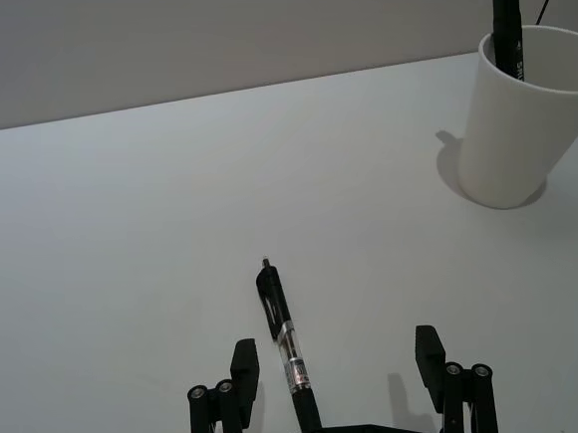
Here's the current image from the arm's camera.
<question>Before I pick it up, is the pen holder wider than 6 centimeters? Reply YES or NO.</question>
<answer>YES</answer>
